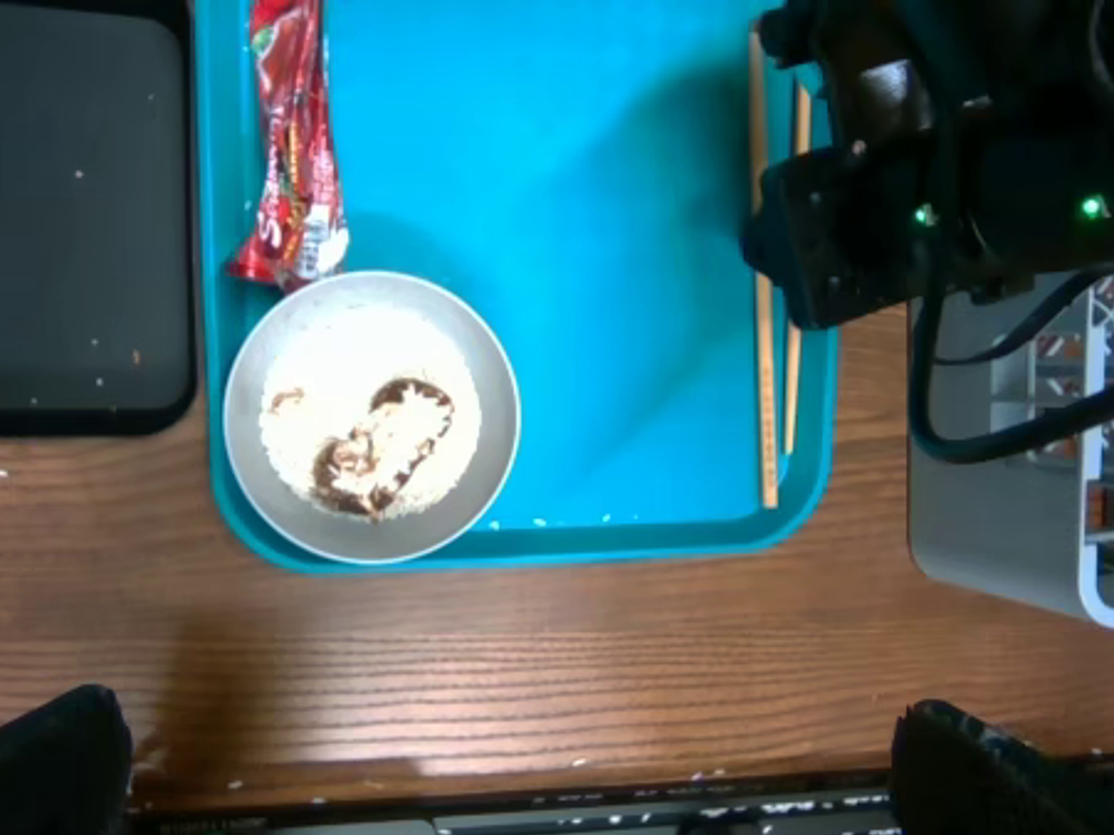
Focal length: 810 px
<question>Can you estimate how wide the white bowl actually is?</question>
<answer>12.3 centimetres</answer>
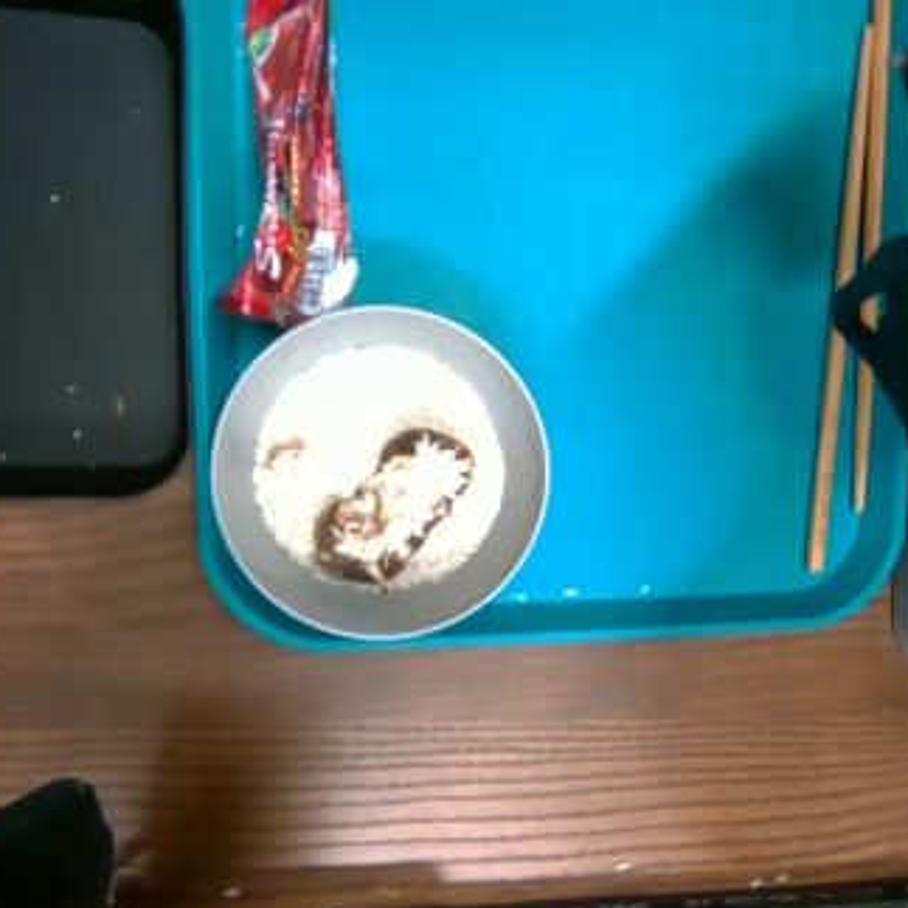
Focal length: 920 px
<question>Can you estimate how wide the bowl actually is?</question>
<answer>12.3 centimetres</answer>
